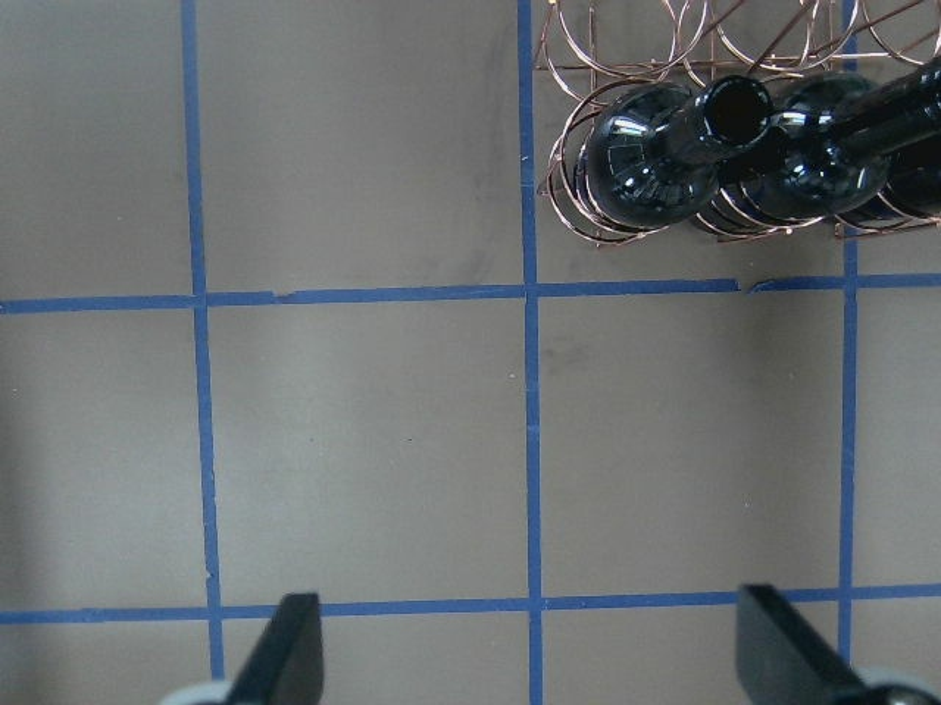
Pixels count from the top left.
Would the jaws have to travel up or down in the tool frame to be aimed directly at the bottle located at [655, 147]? up
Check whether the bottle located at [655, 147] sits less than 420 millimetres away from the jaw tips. yes
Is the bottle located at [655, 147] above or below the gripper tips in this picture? above
